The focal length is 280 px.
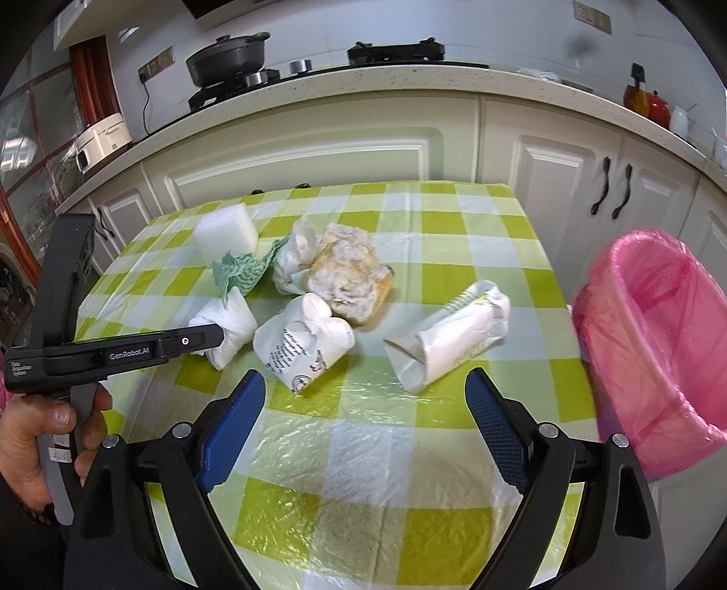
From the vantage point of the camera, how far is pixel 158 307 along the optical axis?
11.77 inches

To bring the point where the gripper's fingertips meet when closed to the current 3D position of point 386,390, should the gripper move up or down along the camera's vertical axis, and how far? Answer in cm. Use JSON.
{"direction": "down", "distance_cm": 3.0}

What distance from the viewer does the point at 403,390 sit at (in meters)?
0.197

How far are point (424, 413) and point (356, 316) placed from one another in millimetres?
90

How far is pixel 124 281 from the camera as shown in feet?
1.200

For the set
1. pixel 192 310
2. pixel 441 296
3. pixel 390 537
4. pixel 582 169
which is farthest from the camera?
pixel 582 169

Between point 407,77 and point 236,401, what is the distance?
42.0 cm

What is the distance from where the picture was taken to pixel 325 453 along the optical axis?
170mm

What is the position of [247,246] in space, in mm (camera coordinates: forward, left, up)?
(326, 147, 67)

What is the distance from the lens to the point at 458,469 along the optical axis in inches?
5.95

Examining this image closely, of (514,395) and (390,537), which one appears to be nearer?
(390,537)

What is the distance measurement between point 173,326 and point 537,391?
37.0cm

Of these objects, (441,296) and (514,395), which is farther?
(441,296)

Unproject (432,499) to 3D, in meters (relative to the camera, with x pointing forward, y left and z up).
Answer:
(0.140, -0.042, -0.125)

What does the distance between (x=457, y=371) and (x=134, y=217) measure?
88.4 centimetres

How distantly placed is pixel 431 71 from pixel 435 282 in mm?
301

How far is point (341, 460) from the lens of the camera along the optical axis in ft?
0.543

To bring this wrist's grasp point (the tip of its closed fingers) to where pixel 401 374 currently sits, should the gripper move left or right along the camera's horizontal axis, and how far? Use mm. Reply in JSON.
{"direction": "right", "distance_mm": 26}

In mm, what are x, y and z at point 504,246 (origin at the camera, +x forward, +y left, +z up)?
(295, -163, 63)

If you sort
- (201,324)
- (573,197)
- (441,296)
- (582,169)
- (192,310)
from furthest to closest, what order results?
(573,197), (582,169), (192,310), (441,296), (201,324)

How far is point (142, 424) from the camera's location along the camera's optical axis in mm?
187

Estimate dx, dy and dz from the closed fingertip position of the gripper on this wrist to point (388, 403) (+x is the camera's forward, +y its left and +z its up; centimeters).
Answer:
(6.2, -1.5, -3.8)

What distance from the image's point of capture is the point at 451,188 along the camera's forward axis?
40.6 cm

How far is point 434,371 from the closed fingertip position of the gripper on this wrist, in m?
0.061

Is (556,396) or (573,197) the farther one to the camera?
(573,197)

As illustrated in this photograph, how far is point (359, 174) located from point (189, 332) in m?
0.391

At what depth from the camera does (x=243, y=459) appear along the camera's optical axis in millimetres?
168
